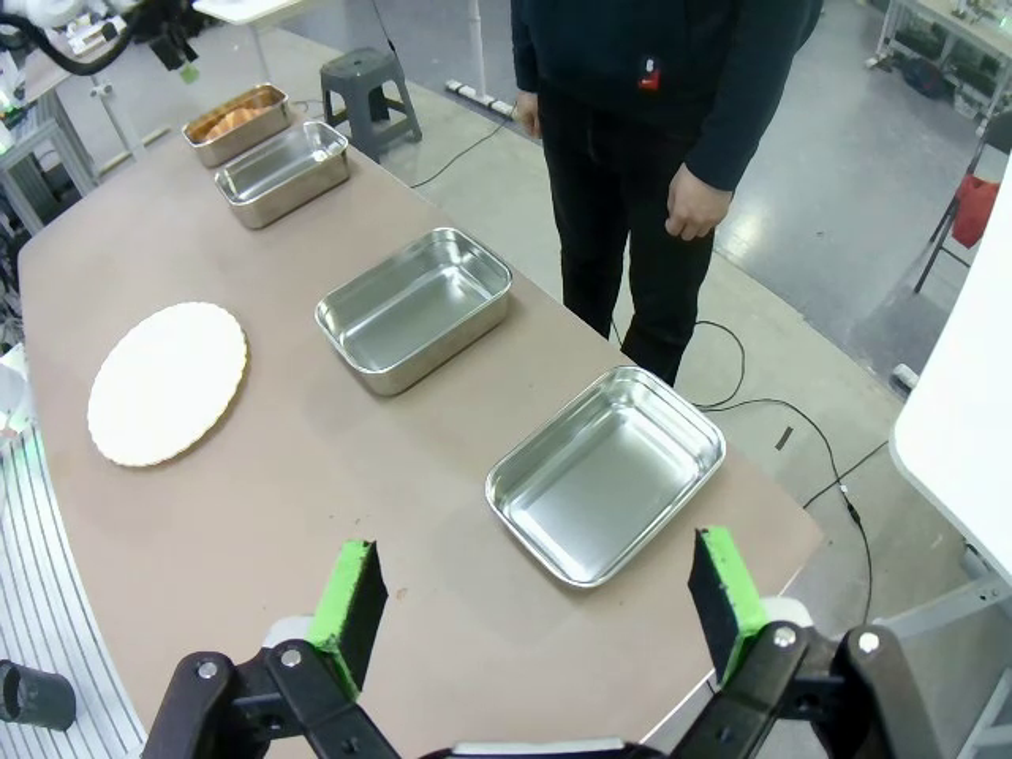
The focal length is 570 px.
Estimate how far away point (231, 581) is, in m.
0.46
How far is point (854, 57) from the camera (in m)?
2.86
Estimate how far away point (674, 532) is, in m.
0.47
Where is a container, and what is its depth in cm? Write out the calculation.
Position in the image: (416, 309)
Edge pixels: (343, 358), (492, 254)
Size in the image = √((492 - 343)² + (358 - 254)²) = 182 px
True size ≈ 19.0 cm
Distance from the camera = focal length × true size / size in the image = 570 × 19.0 / 182 = 59.5 cm
